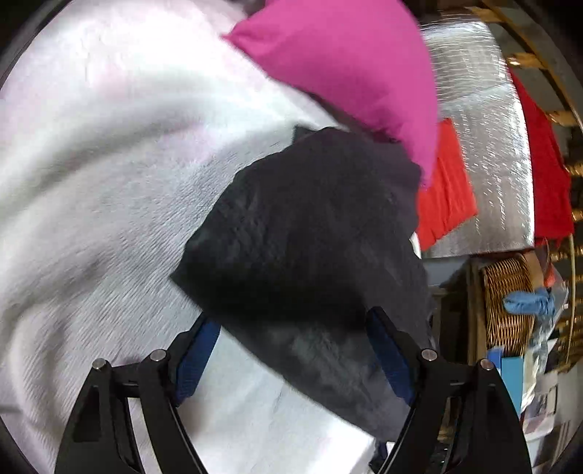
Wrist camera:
The real-world distance between pixel (x=114, y=263) and pixel (x=173, y=354) is approximately 2.0 inches.
For pixel (x=437, y=367) versus pixel (x=166, y=299), the deeper object is pixel (x=166, y=299).
Measured from the camera, pixel (x=173, y=354) is 2.7 inches away.
Of the two, pixel (x=209, y=428) and pixel (x=453, y=108), the one nearest the camera is pixel (x=209, y=428).
Weighing pixel (x=223, y=307) against pixel (x=114, y=263) for camera distance, the nearer is pixel (x=114, y=263).
